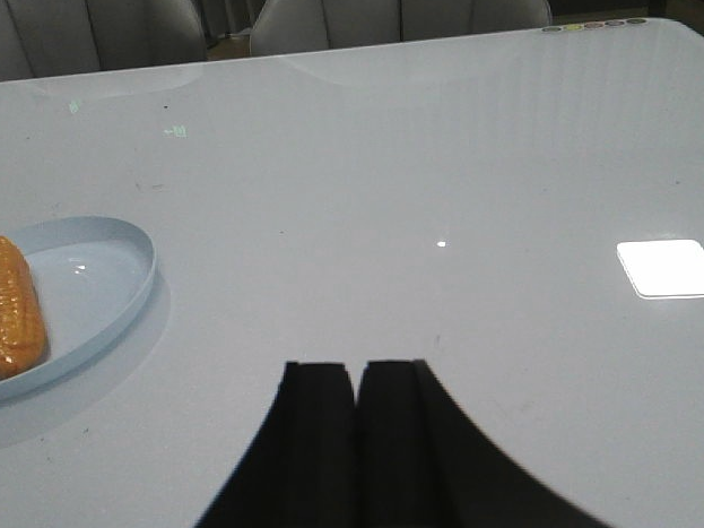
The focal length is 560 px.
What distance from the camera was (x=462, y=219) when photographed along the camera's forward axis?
0.427 metres

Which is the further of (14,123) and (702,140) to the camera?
(14,123)

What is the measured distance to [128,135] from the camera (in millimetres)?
639

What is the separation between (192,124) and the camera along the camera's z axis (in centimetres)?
64.4

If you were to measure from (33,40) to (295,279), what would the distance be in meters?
1.019

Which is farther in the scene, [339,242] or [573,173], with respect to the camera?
[573,173]

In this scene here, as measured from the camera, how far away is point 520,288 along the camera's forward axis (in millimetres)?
357

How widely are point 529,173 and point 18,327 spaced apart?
39.2 centimetres

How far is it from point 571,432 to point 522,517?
227 millimetres

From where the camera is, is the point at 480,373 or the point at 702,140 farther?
the point at 702,140

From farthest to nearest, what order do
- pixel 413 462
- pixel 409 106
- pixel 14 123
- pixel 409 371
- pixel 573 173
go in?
pixel 14 123 → pixel 409 106 → pixel 573 173 → pixel 409 371 → pixel 413 462

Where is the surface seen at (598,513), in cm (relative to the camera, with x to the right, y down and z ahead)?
(10.3, 10.5, 23.8)

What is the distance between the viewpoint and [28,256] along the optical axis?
1.463ft

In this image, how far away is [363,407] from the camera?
0.319ft

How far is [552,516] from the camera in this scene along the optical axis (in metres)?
0.067

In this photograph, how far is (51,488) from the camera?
27.5cm

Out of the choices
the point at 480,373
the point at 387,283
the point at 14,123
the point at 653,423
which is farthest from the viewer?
the point at 14,123

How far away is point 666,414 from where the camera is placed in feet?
0.898

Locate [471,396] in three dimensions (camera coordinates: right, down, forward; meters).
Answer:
(0.063, 0.069, 0.294)

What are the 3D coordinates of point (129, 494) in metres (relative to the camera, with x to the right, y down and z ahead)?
(-0.106, 0.110, 0.269)

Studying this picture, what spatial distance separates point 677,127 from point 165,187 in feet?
1.560

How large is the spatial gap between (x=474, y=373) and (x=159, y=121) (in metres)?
0.520

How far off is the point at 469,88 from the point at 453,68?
0.260 ft
